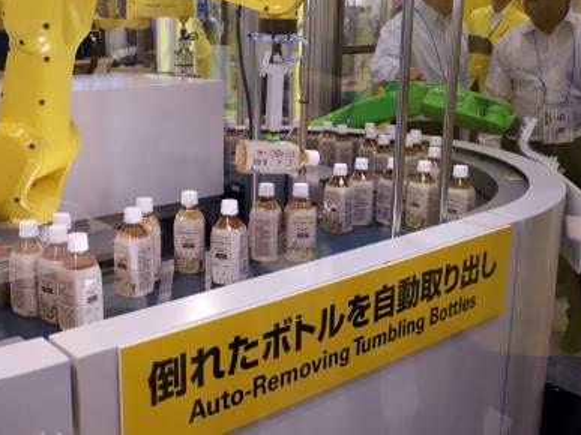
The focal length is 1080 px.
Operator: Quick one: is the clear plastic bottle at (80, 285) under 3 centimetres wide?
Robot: no
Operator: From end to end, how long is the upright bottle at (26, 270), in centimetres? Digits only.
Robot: 16
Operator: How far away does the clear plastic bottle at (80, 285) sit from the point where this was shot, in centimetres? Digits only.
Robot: 170
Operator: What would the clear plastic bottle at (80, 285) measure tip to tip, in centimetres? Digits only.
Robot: 15
